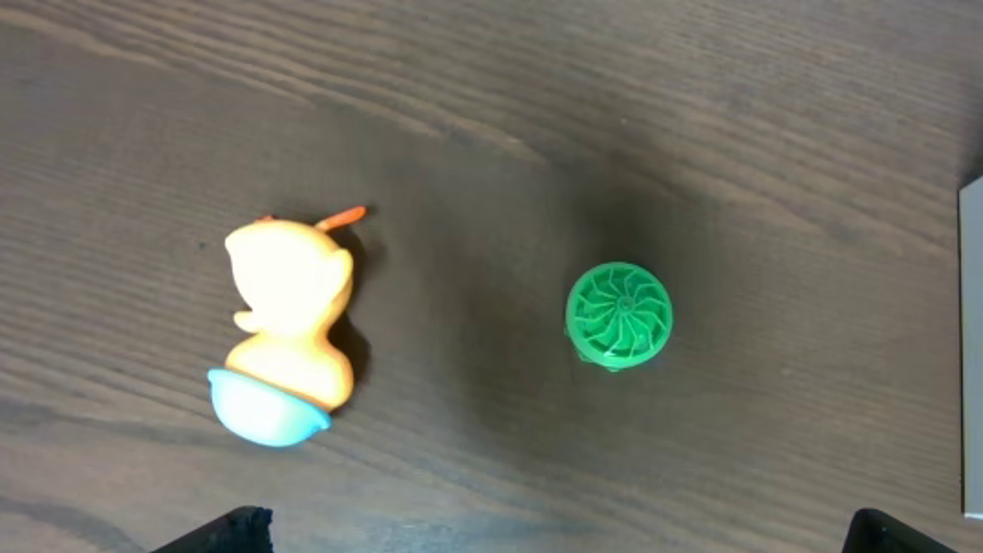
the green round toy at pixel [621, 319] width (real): 5.1 centimeters
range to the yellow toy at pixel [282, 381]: 25.0 centimeters
